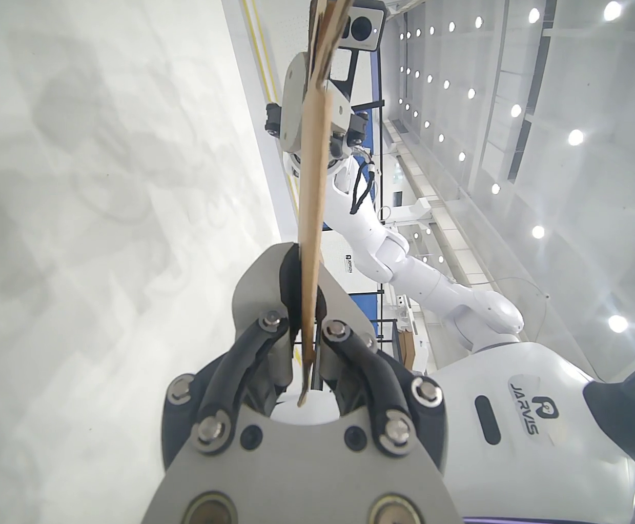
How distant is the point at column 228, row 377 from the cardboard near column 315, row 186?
I'd say 6.2 cm.
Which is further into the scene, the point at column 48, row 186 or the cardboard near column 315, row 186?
The point at column 48, row 186, I'd say.
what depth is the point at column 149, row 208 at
Maybe 24.8 cm.
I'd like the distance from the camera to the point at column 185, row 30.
Somewhere near 31.3 cm.
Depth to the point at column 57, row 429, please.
Close to 14.4 cm.
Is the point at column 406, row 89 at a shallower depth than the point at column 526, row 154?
no
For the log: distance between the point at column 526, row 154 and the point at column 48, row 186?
About 556.8 cm.
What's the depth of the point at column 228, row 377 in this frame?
Close to 6.9 cm.
